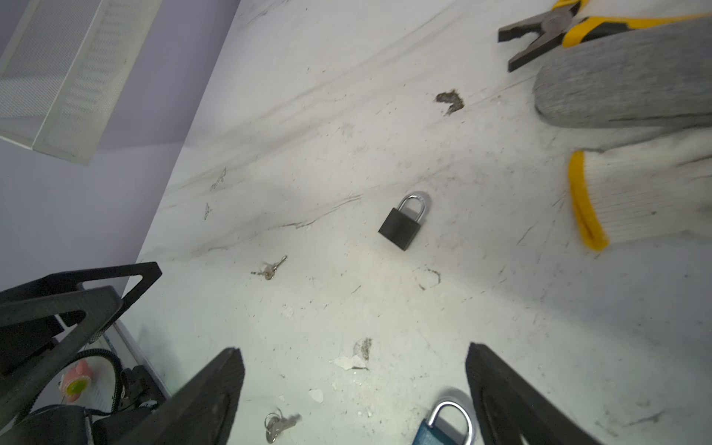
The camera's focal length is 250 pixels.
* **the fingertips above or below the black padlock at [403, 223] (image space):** below
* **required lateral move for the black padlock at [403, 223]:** right
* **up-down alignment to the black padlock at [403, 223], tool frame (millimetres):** 27 down
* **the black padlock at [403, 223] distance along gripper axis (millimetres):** 147
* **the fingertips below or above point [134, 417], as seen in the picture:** above
